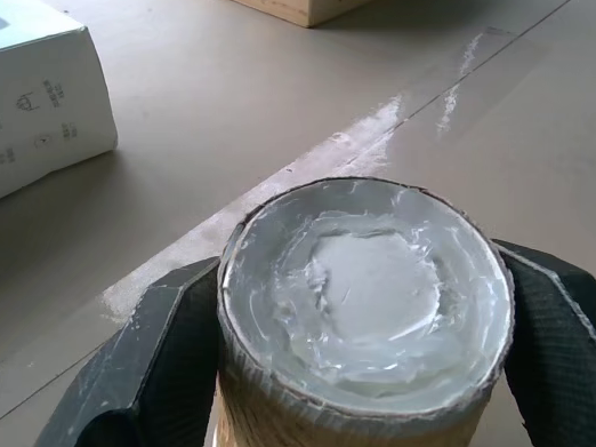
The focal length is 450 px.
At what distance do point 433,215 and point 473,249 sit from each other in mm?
12

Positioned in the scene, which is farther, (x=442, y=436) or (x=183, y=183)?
(x=183, y=183)

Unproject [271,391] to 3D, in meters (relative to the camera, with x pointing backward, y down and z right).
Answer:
(-0.067, 0.026, -0.004)

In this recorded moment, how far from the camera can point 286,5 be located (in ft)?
1.334

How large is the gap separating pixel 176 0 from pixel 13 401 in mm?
412

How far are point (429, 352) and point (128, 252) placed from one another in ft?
0.546

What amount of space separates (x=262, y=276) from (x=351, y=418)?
30 mm

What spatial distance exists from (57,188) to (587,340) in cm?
24.6

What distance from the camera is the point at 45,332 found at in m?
0.172

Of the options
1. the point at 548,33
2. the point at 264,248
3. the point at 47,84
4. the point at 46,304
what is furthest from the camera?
the point at 548,33

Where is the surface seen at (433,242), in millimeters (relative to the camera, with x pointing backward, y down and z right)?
(-89, 4, 27)

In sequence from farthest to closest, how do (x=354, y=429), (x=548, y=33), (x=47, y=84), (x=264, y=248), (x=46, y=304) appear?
(x=548, y=33)
(x=47, y=84)
(x=46, y=304)
(x=264, y=248)
(x=354, y=429)

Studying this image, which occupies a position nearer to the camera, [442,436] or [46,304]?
[442,436]

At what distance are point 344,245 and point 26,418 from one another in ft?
0.422

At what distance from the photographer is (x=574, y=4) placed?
1.529 ft

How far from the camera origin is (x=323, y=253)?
0.088m

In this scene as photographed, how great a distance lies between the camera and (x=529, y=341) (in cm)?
7.8

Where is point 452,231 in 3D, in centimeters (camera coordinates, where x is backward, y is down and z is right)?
(-8.9, 0.2, 3.1)

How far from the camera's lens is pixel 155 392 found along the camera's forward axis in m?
0.062

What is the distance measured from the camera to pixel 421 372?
0.068 meters

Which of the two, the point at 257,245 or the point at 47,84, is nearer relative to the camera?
the point at 257,245

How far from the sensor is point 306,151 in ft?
0.877

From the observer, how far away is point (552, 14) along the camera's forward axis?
0.442 meters
